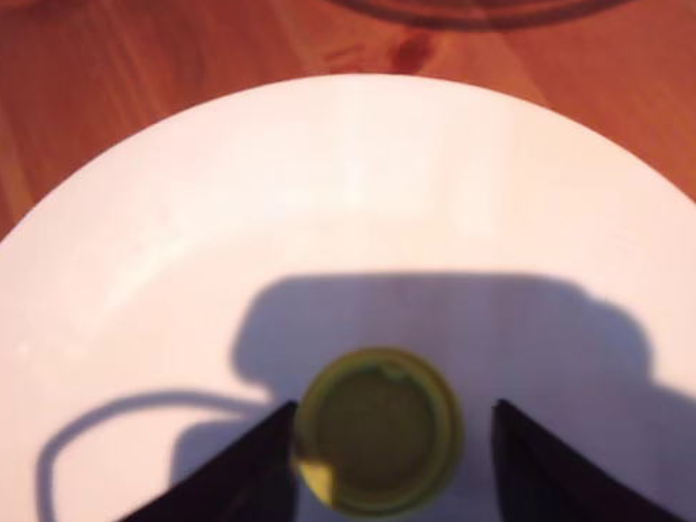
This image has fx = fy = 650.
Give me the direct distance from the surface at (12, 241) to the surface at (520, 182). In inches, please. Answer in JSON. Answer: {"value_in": 4.9}
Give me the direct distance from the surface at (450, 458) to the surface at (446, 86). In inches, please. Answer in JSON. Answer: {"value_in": 3.6}
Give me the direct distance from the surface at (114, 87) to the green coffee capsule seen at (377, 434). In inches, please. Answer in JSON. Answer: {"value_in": 5.7}
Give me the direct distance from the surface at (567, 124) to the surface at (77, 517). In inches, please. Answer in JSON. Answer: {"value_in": 5.7}
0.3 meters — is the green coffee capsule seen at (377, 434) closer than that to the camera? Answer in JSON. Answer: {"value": true}
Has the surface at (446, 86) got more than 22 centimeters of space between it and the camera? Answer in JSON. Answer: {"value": false}
